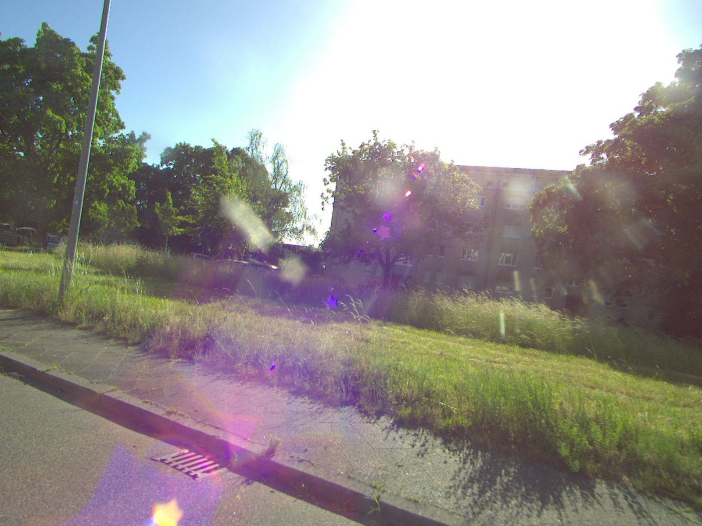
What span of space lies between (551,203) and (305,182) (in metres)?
32.6

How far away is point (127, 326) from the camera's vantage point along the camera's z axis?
700 centimetres

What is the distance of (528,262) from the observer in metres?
42.1

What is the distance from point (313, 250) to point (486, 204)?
18.4 metres

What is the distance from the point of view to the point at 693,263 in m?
18.1

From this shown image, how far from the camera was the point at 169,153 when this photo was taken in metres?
57.1

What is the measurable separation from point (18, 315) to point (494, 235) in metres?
41.0

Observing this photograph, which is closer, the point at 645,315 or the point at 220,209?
the point at 220,209

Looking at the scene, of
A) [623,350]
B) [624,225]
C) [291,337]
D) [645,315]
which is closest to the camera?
[291,337]

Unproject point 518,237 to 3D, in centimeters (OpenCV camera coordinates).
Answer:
(1636, -234, 4260)

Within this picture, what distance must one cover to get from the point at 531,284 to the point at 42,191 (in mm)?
39801

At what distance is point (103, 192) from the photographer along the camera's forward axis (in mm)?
27337

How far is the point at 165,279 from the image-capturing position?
57.3 ft

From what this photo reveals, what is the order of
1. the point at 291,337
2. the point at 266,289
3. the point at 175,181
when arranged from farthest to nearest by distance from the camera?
the point at 175,181, the point at 266,289, the point at 291,337

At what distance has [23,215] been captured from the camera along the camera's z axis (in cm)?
2980

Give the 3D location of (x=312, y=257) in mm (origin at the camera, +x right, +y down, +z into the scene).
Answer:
(-4158, -597, 46447)

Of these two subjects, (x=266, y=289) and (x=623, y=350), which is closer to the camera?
(x=623, y=350)

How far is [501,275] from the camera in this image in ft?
140

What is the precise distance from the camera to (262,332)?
7.47 meters

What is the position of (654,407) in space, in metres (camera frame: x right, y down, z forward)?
(4.24, 1.95, 6.08)

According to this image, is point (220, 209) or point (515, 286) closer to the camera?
point (220, 209)

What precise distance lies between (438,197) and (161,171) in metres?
44.9

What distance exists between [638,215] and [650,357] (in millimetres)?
13987
